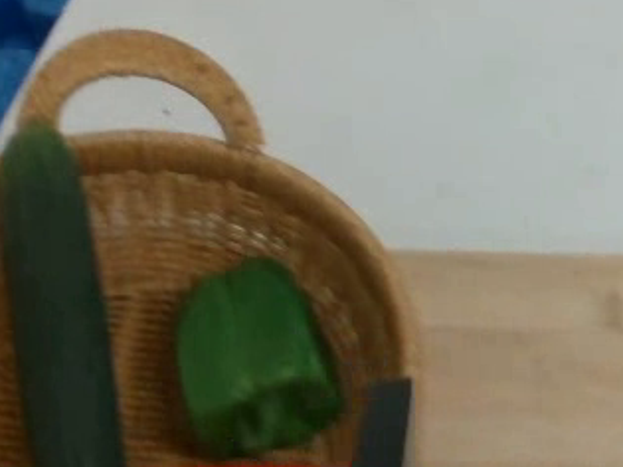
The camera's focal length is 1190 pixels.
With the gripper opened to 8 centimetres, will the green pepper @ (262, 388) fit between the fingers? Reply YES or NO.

YES

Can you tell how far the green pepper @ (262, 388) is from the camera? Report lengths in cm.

about 50.3 centimetres

